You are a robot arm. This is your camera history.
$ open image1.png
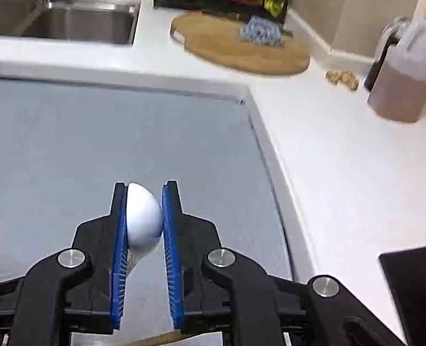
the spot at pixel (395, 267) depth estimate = 36.8 cm
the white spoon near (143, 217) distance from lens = 11.3 cm
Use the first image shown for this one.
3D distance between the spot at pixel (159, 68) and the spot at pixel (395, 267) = 51.7 cm
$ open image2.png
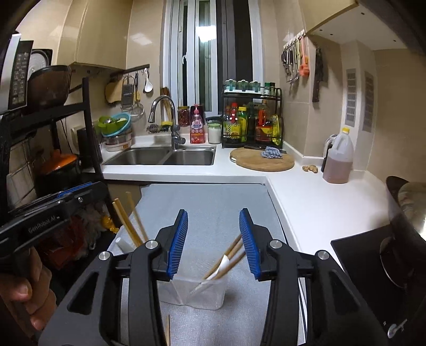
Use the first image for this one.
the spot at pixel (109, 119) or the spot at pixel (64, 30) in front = The spot at pixel (109, 119)
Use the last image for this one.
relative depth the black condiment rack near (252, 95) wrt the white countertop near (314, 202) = 46.9 cm
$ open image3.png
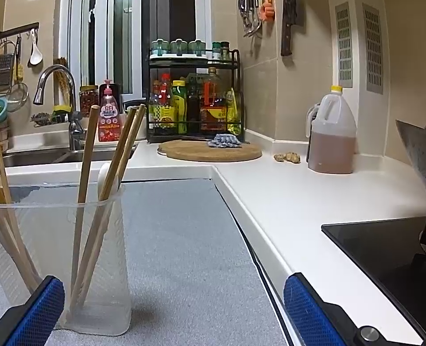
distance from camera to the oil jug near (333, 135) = 69.1 cm
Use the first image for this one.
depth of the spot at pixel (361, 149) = 55.2 cm
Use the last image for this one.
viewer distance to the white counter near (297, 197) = 51.3 cm
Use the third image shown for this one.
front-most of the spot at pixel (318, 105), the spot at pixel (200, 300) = The spot at pixel (200, 300)
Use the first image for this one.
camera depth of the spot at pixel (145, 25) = 75.9 cm
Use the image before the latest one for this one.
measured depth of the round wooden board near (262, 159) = 78.7 cm
